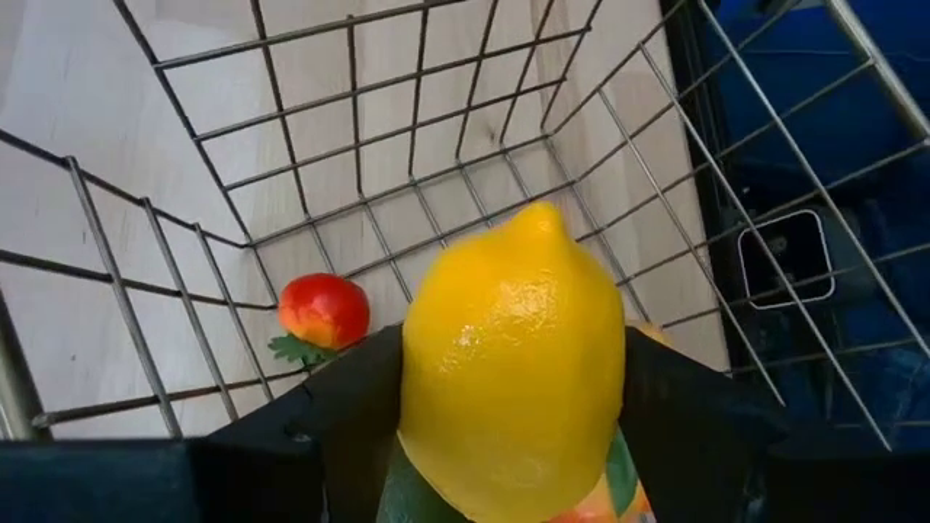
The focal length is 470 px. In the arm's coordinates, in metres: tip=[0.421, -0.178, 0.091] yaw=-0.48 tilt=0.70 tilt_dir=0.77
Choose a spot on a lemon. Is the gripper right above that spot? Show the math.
Lemon: at (512, 361)
Spot straight below the gripper: (512, 348)
Error right in the picture ≈ -0.007 m
Error up in the picture ≈ -0.006 m
Picture right, in the arm's axes = (cos(yaw), sin(yaw)) = (cos(-0.48), sin(-0.48)) = (0.887, -0.462)
Picture up, in the arm's axes = (-sin(yaw), cos(yaw)) = (0.462, 0.887)
Move = error right · picture right + error up · picture up = -0.007 · (0.887, -0.462) + (-0.006) · (0.462, 0.887) = (-0.009, -0.002) m
Target = tip + move = (0.421, -0.178) + (-0.009, -0.002) = (0.412, -0.180) m
Distance to move = √((-0.009)² + (-0.002)²) = 0.009 m
Lined up (within 0.02 m)? 0.009 < 0.02, so yes
